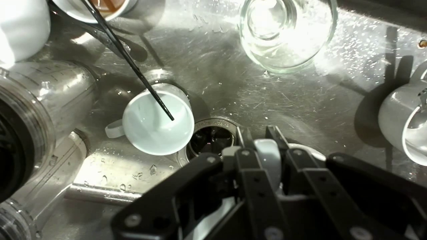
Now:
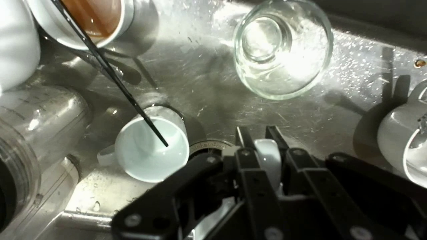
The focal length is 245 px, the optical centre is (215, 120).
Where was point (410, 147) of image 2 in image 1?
[410, 127]
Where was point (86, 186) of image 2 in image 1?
[94, 161]
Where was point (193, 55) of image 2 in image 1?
[199, 32]
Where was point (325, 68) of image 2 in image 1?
[328, 45]
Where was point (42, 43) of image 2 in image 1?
[52, 17]
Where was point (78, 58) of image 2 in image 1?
[86, 34]
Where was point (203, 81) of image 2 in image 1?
[208, 59]
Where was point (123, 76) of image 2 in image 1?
[130, 52]
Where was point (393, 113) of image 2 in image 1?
[395, 93]
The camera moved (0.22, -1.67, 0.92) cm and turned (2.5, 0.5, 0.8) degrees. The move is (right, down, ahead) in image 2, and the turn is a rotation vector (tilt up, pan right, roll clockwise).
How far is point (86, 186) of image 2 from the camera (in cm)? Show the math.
Same point in image 1: (94, 161)
Lens distortion: small
Corrected for the turn = (94, 161) rotated by (-2.5, -0.5, -0.8) degrees = (91, 174)
Disparity in y = 174 - 186 = -12 px
Pixels from centre = 174 - 120 = 54 px
Depth = (focal length · move down - pixels from centre · move ahead) / disparity = (245 · (-1.67) - 54 · 0.92) / (-12) = (-409.15 - 49.68) / (-12) = -458.83 / (-12) = 38.2 cm
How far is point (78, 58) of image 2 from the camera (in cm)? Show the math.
Same point in image 1: (86, 34)
Lens distortion: small
Corrected for the turn = (86, 34) rotated by (-2.5, -0.5, -0.8) degrees = (84, 47)
Disparity in y = 47 - 58 = -11 px
Pixels from centre = 47 - 120 = -73 px
Depth = (focal length · move down - pixels from centre · move ahead) / disparity = (245 · (-1.67) - (-73) · 0.92) / (-11) = (-409.15 - (-67.16)) / (-11) = -341.99 / (-11) = 31.1 cm
